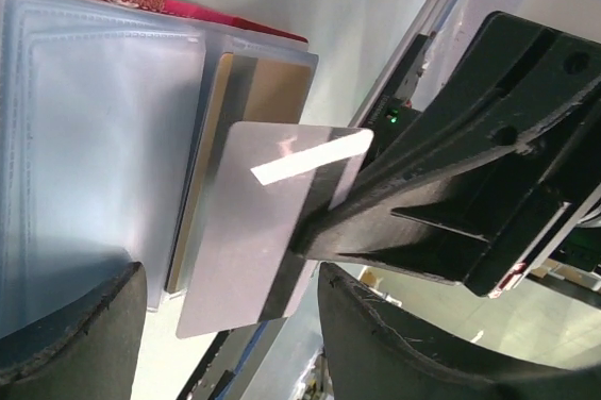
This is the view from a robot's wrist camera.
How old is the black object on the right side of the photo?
Can't tell from the photo.
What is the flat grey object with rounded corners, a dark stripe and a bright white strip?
A magnetic stripe card
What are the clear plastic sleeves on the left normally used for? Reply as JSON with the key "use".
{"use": "holding and protecting flat items such as cards"}
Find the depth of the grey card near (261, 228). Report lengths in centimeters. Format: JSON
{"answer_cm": 15.2}
